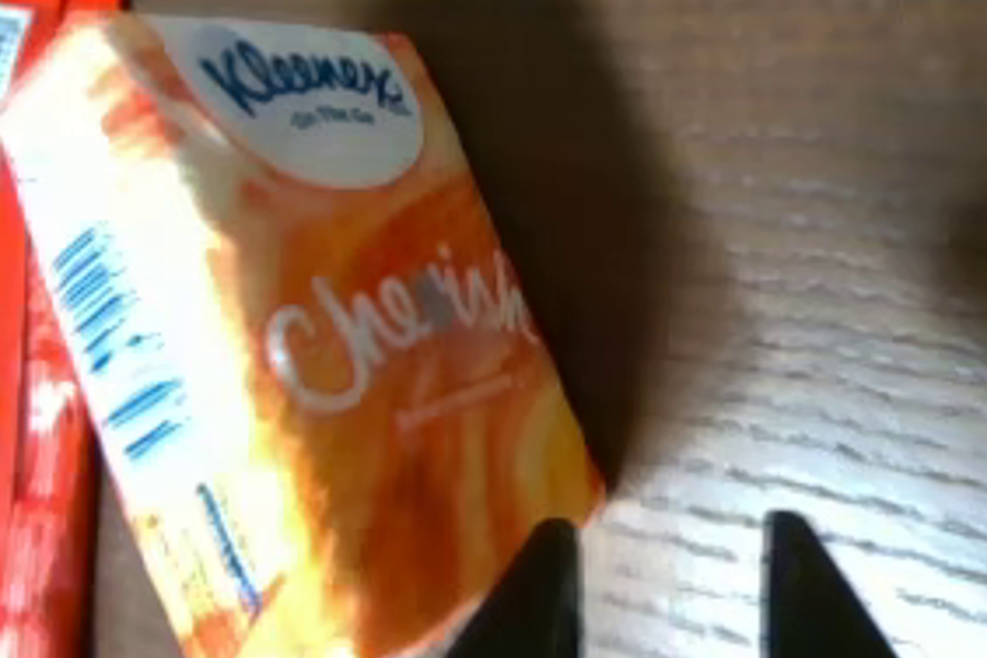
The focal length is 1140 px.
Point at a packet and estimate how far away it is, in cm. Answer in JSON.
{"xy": [337, 432], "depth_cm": 11.4}
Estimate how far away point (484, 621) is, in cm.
7.8
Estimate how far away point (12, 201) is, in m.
0.193
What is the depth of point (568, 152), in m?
0.151
